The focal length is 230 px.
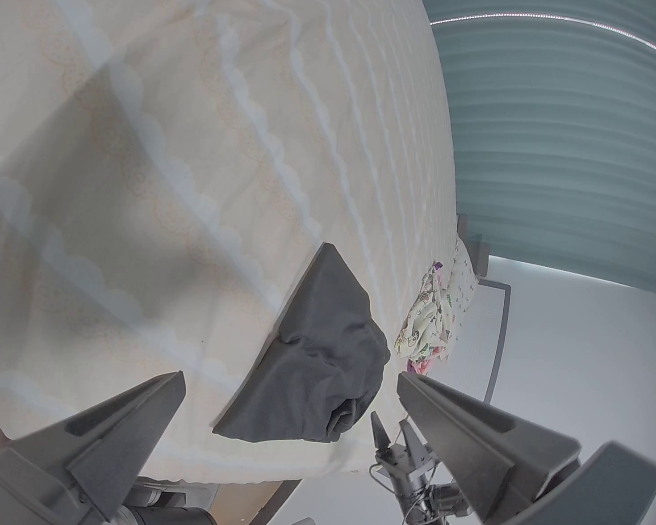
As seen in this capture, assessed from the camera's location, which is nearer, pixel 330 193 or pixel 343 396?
pixel 330 193

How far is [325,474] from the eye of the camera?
428mm

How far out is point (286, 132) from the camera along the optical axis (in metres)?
0.171

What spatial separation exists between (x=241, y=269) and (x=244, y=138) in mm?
93

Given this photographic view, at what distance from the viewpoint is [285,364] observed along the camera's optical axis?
0.194m

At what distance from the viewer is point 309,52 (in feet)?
0.571

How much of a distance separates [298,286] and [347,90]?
8.88 inches

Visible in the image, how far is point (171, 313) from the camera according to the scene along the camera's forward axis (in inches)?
4.68

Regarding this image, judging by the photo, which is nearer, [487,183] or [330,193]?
[330,193]

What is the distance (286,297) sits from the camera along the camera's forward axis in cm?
20.4

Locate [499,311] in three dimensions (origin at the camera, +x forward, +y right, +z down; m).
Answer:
(1.457, 1.224, 0.334)

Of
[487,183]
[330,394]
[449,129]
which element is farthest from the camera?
[487,183]

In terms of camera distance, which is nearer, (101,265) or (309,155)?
(101,265)

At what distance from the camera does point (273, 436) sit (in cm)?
20.2

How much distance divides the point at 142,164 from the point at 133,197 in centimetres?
1.9

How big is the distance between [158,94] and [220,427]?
9.46 inches

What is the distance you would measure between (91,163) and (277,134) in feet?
0.426

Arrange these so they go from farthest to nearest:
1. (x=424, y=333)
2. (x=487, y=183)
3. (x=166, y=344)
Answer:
(x=487, y=183), (x=424, y=333), (x=166, y=344)

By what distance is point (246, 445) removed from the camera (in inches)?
7.41

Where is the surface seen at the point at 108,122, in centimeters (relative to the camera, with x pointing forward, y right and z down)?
(7.1, -10.4, -7.1)

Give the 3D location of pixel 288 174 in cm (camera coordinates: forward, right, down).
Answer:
(18.2, -3.1, -7.3)

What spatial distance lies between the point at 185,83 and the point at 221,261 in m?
0.116

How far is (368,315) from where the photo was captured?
0.327 meters
